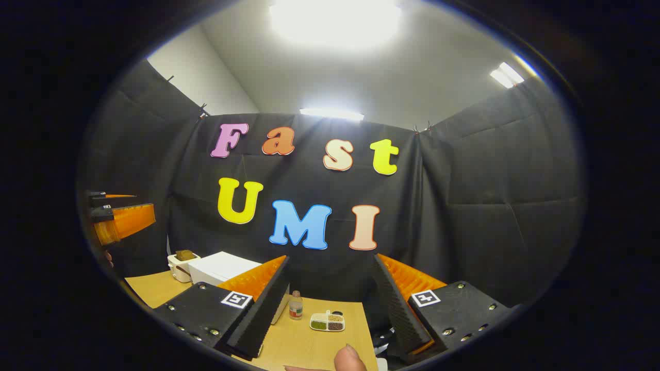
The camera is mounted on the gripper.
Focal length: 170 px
[request] Work out how far point (209, 130) is from the camera's viewpoint.
[A] 0.65 metres
[B] 0.98 metres
[C] 0.43 metres
[D] 0.28 metres
[reply] B
[request] As seen in the photo, which lies farther from the camera: point (401, 141) or point (349, 113)?
[A] point (401, 141)
[B] point (349, 113)
[reply] B
[request] How much distance separates the camera from point (400, 101)?
[A] 1.28 metres
[B] 2.01 metres
[reply] B
[request] How far back from the lens is point (470, 175)?
[A] 1.16 metres
[B] 2.30 metres
[C] 0.58 metres
[reply] C
[request] At what distance from the camera does point (377, 120) appear?
[A] 2.68 metres
[B] 1.47 metres
[reply] A
[request] Estimate the distance that separates point (349, 113) and point (209, 130).
[A] 4.34 metres
[B] 1.19 metres
[C] 2.27 metres
[reply] C
